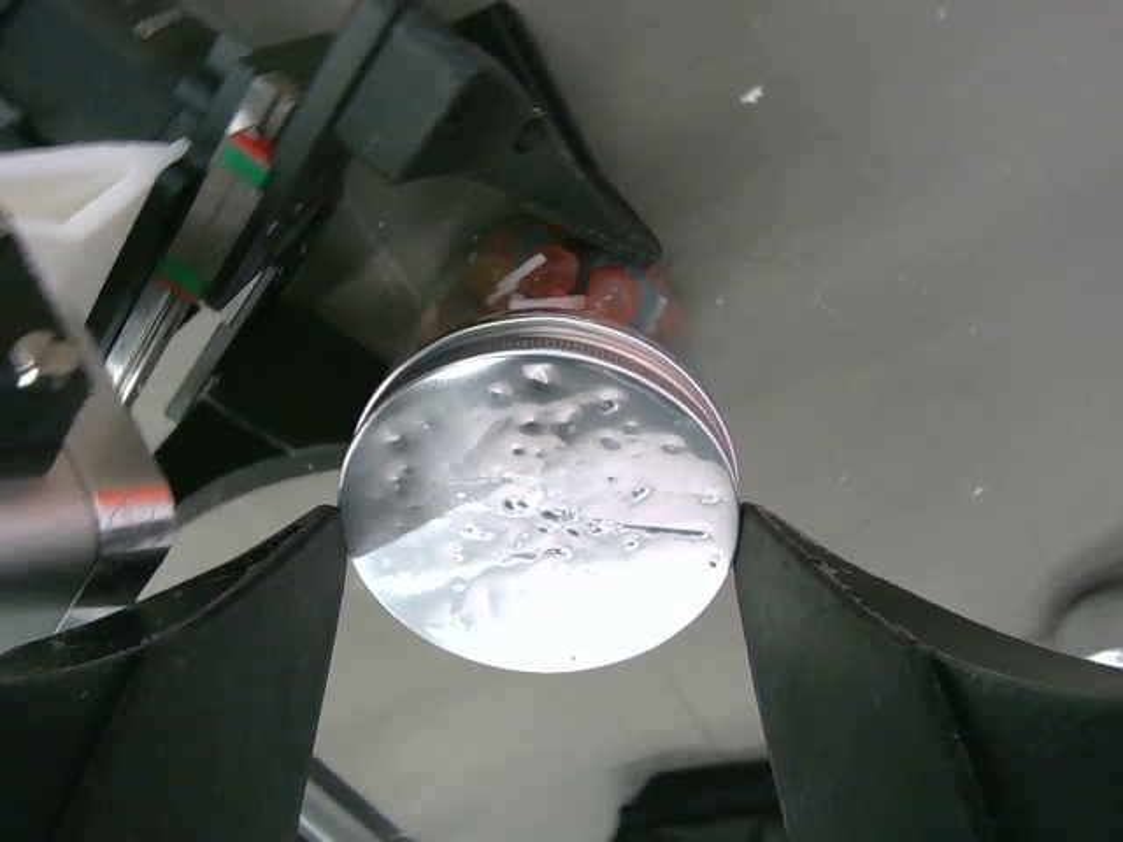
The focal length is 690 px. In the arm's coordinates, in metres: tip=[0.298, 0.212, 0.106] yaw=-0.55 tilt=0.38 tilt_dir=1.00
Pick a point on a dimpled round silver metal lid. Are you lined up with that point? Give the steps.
Dimpled round silver metal lid: pixel (539, 481)
Going straight down, the gripper lands at: (544, 520)
Gap right in the picture ≈ -0.001 m
Gap up in the picture ≈ 0.015 m
Picture right, in the arm's axes = (cos(yaw), sin(yaw)) = (cos(-0.55), sin(-0.55)) = (0.853, -0.523)
Picture up, in the arm's axes = (-sin(yaw), cos(yaw)) = (0.523, 0.853)
Move = gap right × picture right + gap up × picture up = -0.001 × (0.853, -0.523) + 0.015 × (0.523, 0.853) = (0.007, 0.013) m
New position = tip + move = (0.298, 0.212) + (0.007, 0.013) = (0.305, 0.225) m
Length of the move = √(0.007² + 0.013²) = 0.015 m
Lined up (within 0.02 m)? 0.015 < 0.02, so yes
